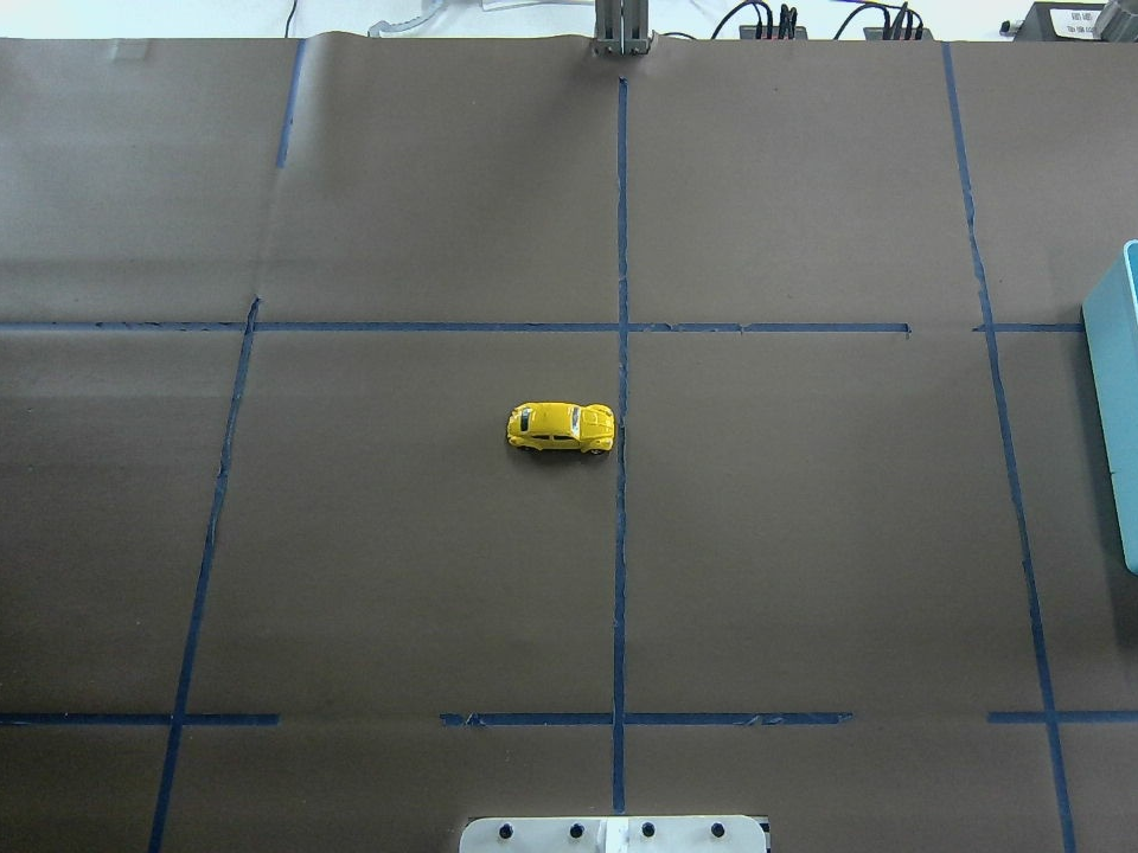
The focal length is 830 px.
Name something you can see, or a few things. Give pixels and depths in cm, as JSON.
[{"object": "steel cylinder weight", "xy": [1119, 20], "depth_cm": 107.6}, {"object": "black power strip", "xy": [746, 21], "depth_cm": 118.3}, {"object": "aluminium frame post", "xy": [621, 27], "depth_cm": 99.1}]
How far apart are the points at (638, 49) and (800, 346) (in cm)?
43.2
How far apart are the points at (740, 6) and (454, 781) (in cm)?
106.2
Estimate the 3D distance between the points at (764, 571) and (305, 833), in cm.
47.0
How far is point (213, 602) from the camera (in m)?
0.79
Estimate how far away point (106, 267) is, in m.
0.93
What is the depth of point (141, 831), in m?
0.71
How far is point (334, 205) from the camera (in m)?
0.95
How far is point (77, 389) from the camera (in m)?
0.86
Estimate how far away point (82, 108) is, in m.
0.99
